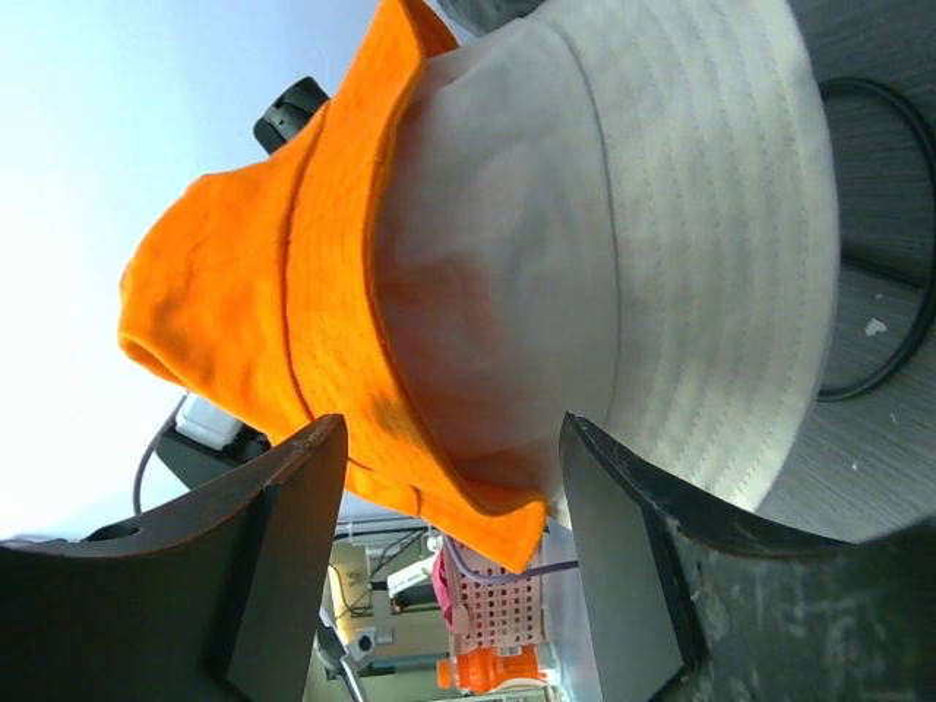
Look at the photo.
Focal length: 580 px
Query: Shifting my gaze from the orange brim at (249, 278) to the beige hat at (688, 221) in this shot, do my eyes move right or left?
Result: Right
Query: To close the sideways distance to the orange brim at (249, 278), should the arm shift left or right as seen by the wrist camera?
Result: Left
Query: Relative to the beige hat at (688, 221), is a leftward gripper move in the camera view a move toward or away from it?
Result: Away from
